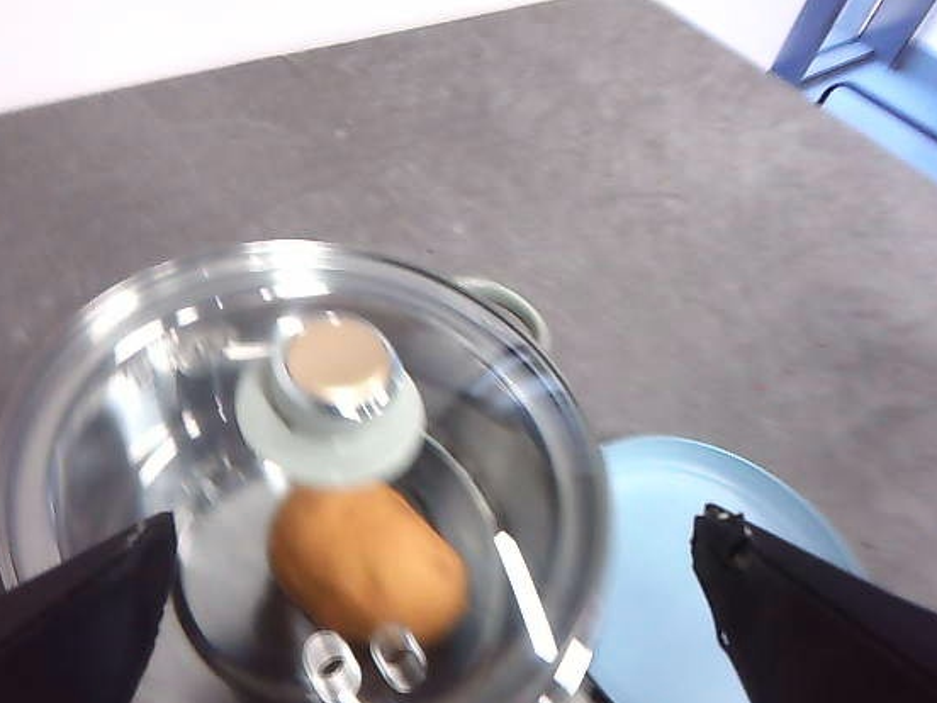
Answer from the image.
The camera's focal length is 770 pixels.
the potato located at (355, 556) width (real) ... 6.4 centimeters
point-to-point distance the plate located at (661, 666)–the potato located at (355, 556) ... 20.5 centimeters
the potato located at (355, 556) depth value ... 32.7 centimeters
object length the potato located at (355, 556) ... 9.1 centimeters
